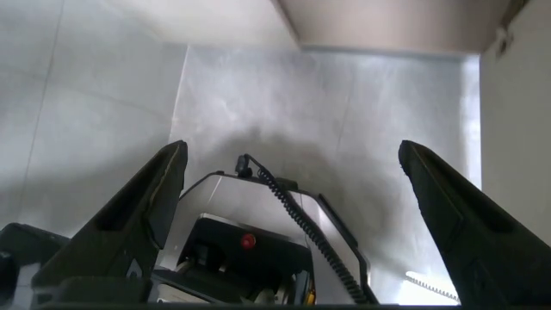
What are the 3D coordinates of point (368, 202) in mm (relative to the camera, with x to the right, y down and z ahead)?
(246, 128, 737)

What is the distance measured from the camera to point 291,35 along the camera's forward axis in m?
0.630

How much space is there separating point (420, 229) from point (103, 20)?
92.9cm

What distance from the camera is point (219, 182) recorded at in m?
0.610

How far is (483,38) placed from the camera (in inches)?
20.44

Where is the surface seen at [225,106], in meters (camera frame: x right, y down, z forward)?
(-0.159, -0.153, 0.906)

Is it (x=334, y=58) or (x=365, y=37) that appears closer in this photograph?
(x=365, y=37)

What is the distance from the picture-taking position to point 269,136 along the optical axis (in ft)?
2.781

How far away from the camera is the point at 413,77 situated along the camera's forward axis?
28.58 inches

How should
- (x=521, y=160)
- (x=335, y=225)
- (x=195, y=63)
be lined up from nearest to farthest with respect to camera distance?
(x=521, y=160)
(x=335, y=225)
(x=195, y=63)

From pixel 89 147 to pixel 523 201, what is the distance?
882 millimetres

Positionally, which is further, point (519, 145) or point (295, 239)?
point (295, 239)

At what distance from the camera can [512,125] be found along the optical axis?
1.382 ft

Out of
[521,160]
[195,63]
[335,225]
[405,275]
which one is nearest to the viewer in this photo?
[521,160]

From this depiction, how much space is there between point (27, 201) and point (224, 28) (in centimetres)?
58.1

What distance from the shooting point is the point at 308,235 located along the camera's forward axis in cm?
52.7

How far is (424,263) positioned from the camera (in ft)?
2.279

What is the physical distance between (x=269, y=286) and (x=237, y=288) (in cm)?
6.4

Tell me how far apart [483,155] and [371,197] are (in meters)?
0.269

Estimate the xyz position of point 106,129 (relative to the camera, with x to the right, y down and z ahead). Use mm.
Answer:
(-450, -65, 751)

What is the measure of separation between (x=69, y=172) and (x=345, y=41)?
2.357 feet

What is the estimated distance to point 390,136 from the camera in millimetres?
734
